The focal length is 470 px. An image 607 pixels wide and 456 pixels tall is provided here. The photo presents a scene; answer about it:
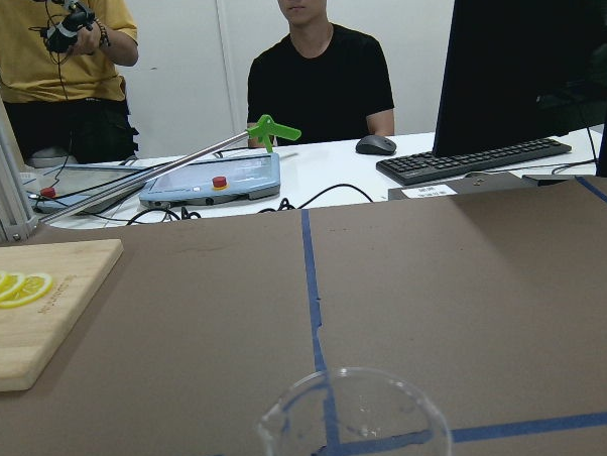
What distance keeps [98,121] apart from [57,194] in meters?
0.532

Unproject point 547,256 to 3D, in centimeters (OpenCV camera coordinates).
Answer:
(26.5, 3.1, 50.3)

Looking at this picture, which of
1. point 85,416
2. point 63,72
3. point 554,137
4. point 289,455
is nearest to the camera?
point 289,455

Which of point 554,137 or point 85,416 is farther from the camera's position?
point 554,137

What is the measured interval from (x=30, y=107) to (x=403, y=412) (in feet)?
5.441

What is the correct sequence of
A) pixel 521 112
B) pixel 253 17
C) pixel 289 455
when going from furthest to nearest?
pixel 253 17 → pixel 521 112 → pixel 289 455

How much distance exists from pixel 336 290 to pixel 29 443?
11.24 inches

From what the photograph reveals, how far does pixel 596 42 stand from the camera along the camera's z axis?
0.713 m

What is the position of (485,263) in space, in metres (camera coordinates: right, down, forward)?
(0.196, 0.039, 0.499)

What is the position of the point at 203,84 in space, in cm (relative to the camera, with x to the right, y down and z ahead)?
(-51.8, -74.3, 242.9)

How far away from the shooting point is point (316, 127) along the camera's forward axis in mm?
1527

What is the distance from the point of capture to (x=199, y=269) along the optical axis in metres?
0.536

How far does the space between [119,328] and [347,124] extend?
1191 millimetres

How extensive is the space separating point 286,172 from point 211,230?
529 millimetres

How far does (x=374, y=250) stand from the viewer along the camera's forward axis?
545 millimetres

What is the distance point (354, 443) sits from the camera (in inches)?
11.92

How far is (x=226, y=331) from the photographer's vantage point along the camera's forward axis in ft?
1.413

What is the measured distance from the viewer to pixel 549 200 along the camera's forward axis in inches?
24.73

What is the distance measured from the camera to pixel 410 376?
0.361 meters

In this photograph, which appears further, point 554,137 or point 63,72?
point 63,72

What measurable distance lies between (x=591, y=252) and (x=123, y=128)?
1.368 m

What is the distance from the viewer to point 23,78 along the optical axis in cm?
154.3

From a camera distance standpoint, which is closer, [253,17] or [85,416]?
[85,416]
